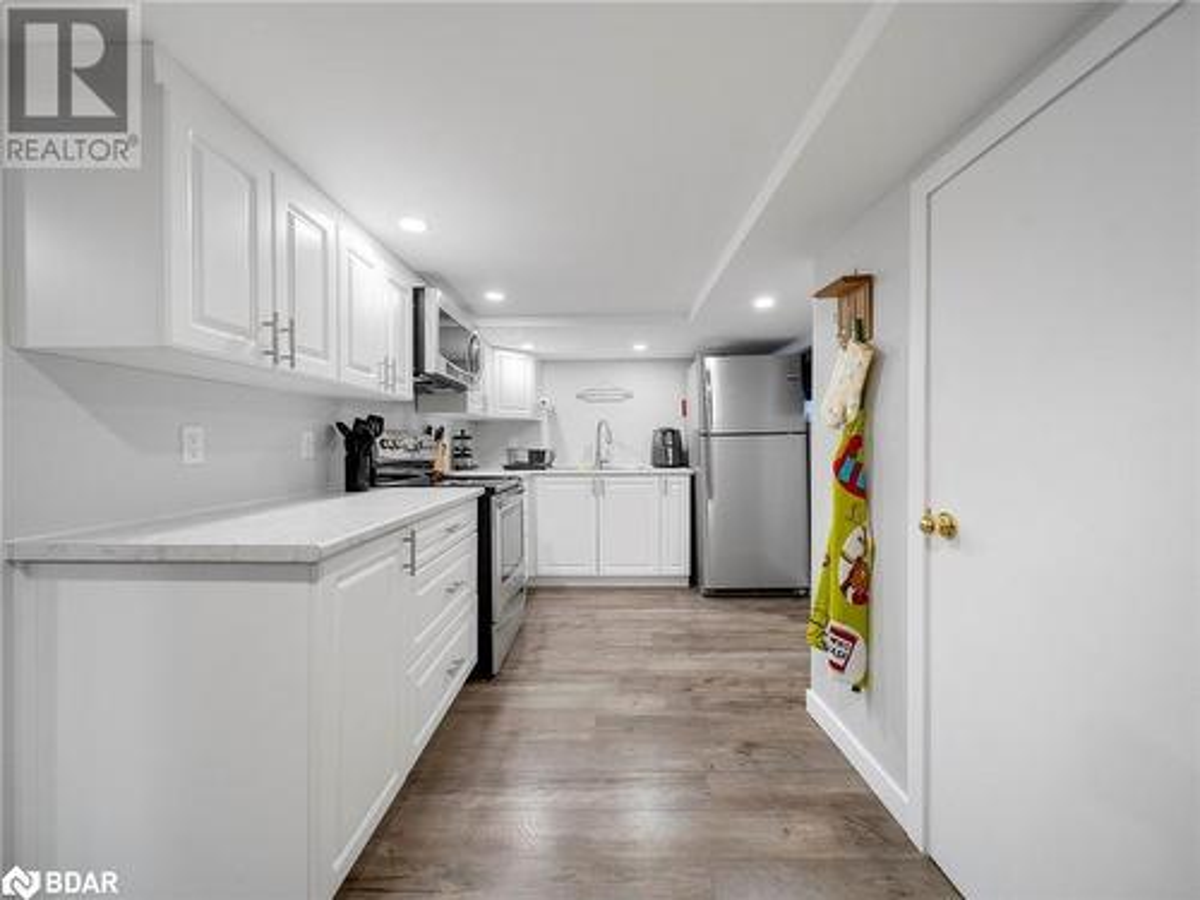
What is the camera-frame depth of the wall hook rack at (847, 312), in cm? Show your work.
Edges: (845, 274), (845, 343)
True size across the view ≈ 24.3 cm
Apparent size = 343 - 274 = 69 px
Focal length ≈ 500 px
Distance = focal length * true size / apparent size = 500 * 24.3 / 69 = 176.1 cm
